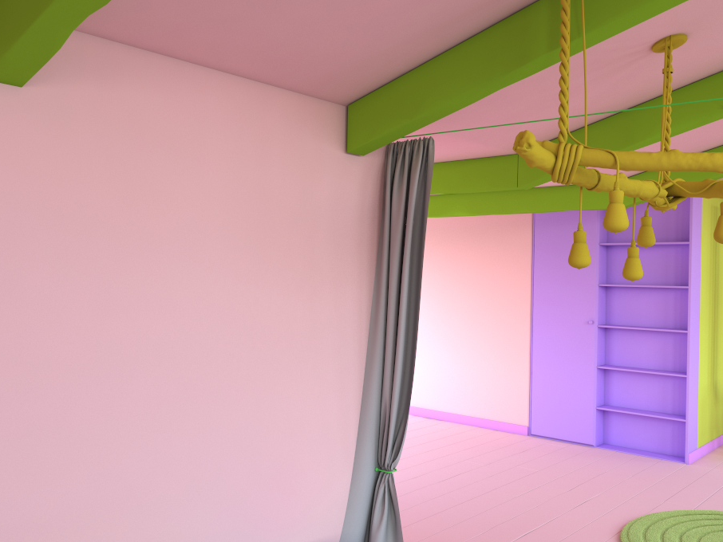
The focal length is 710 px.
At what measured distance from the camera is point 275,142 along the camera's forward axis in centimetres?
375

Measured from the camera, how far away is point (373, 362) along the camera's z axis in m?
4.29

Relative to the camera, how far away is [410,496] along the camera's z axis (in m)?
6.21

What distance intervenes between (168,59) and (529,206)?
17.5ft

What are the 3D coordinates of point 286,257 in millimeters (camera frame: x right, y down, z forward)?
(-407, -75, 3818)

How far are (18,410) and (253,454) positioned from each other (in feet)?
4.13

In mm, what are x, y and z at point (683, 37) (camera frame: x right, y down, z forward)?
(1822, -1321, 4022)

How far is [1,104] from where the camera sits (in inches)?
106

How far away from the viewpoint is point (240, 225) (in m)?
3.58

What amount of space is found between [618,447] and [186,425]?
6203 mm

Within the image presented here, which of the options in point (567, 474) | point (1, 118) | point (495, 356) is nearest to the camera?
point (1, 118)

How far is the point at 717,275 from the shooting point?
818 centimetres

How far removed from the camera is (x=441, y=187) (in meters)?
6.15

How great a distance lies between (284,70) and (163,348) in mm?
1509

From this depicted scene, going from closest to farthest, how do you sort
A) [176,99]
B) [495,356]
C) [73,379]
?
[73,379] < [176,99] < [495,356]

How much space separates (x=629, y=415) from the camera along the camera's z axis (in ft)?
26.6

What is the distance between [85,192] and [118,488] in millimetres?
1293

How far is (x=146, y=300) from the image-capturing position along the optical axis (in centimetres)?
318

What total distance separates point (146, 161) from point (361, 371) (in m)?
1.84

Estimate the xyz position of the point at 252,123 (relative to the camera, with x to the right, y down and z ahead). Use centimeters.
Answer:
(-56, -76, 363)

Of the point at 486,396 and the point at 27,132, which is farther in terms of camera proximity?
the point at 486,396

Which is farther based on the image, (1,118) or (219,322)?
(219,322)

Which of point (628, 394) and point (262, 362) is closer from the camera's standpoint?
point (262, 362)
